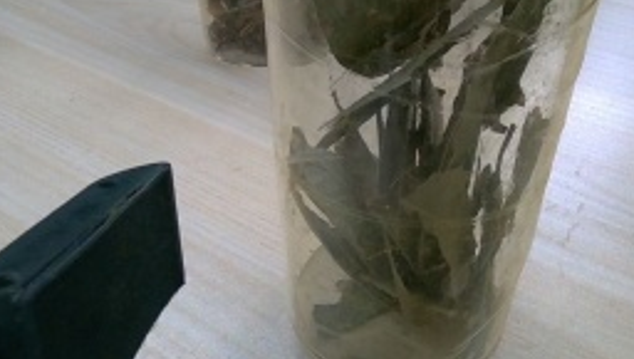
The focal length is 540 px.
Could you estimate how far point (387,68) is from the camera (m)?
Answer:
0.090m
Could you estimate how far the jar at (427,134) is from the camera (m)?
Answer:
0.096m
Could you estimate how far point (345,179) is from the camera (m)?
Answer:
0.107m
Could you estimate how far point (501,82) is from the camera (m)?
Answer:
0.090m
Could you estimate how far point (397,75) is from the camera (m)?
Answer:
0.091m
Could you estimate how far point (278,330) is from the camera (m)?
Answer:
0.157m
